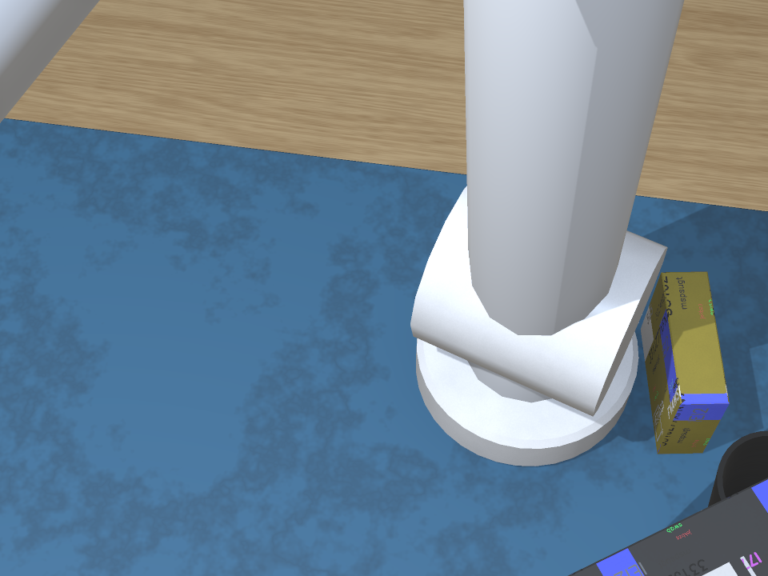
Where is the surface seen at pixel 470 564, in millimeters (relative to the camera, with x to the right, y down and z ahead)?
(51, 164, 778)

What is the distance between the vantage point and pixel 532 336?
71.2 centimetres

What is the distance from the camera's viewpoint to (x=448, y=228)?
0.72 meters

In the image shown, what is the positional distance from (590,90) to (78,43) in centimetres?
176.3

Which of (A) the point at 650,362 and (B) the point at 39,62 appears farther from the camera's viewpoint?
(A) the point at 650,362

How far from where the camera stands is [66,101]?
2.05m

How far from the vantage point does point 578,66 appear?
0.46 meters

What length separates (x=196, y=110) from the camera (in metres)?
2.04

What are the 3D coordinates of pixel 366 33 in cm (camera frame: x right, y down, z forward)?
(-2.9, -41.1, 212.3)

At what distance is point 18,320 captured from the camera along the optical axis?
86.0 cm

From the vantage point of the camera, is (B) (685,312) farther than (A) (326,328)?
No

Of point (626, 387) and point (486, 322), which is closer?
point (486, 322)

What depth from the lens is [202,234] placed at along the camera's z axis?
35.16 inches

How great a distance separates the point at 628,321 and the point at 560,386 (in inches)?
2.22

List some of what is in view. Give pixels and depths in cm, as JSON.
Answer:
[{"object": "box", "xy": [683, 363], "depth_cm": 76.2}]

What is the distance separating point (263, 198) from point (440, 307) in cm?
22.7

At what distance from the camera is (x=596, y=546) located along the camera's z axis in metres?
0.78

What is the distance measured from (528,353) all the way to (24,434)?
324mm
